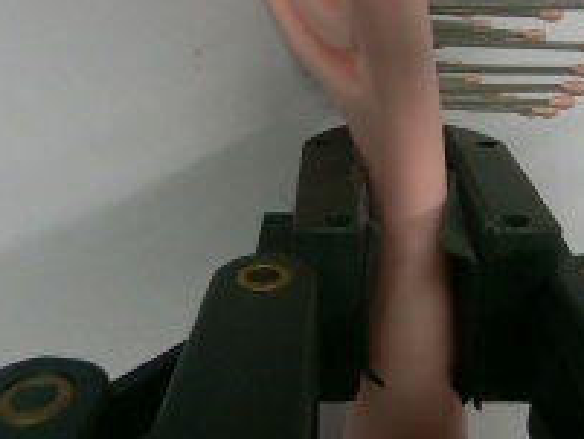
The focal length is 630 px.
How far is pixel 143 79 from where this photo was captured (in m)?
0.112

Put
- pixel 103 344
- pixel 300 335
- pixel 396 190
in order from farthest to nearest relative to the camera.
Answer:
pixel 103 344 > pixel 396 190 > pixel 300 335

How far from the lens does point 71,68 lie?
0.112 m

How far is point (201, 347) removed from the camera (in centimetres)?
6.6

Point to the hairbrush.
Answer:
[382, 33]

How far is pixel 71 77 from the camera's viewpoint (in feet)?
0.366

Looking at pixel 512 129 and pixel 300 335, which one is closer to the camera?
pixel 300 335

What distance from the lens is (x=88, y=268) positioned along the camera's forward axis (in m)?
0.111

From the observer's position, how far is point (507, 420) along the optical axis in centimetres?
10.4

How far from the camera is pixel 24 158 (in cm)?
11.1

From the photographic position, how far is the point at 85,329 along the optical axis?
0.111m

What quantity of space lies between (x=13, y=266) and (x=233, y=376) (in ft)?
0.211

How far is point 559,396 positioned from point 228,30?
7.9 centimetres

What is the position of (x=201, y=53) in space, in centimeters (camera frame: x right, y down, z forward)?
(-1.5, -2.9, 11.2)

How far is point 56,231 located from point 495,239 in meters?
0.074

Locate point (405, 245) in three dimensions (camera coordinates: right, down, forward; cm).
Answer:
(1.6, 0.4, 8.8)

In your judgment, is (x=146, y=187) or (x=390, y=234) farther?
(x=146, y=187)

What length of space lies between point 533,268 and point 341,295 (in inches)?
0.95
